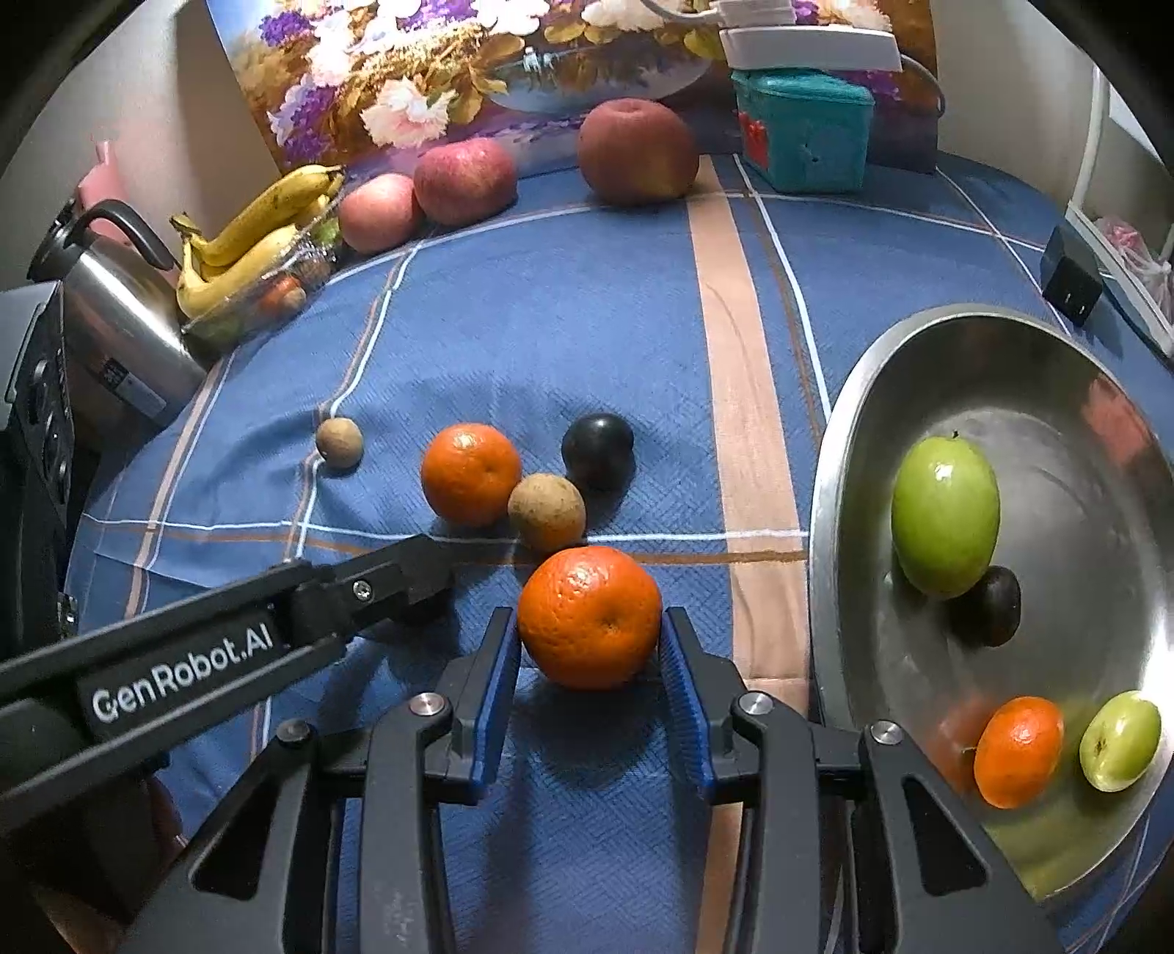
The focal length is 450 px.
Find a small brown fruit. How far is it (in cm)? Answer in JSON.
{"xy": [340, 442], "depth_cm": 19.0}
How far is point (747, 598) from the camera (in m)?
0.134
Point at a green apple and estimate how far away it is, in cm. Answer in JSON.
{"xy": [945, 514], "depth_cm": 9.7}
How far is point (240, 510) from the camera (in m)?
0.214
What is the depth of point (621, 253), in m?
0.214
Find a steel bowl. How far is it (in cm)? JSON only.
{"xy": [830, 470], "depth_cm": 11.3}
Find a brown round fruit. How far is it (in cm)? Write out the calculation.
Position in the image: (547, 512)
Opposite edges: (509, 527), (582, 497)
Size in the image = sqrt((582 - 509)^2 + (527 - 497)^2) = 79 px
True size ≈ 2.6 cm
Distance = focal length * true size / size in the image = 450 * 2.6 / 79 = 14.8 cm
